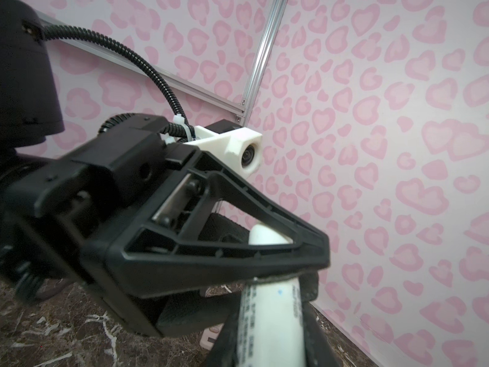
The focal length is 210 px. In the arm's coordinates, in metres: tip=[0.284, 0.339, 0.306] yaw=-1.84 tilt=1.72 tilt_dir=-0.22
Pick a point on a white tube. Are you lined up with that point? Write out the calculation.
White tube: pixel (271, 344)
Spot straight below the gripper: (266, 301)
Error right in the picture: about -0.001 m
Error up in the picture: about -0.025 m
Picture right, in the arm's axes = (cos(yaw), sin(yaw)) = (cos(-1.84), sin(-1.84)) = (-0.266, -0.964)
Picture up, in the arm's axes = (-sin(yaw), cos(yaw)) = (0.964, -0.266)
Move = error right * picture right + error up * picture up = -0.001 * (-0.266, -0.964) + (-0.025) * (0.964, -0.266) = (-0.024, 0.008) m
Target = tip + move = (0.284, 0.339) + (-0.024, 0.008) = (0.260, 0.347) m
Distance to move = sqrt((-0.024)^2 + 0.008^2) = 0.025 m
Lined up (within 0.02 m)? 0.025 >= 0.02, so no
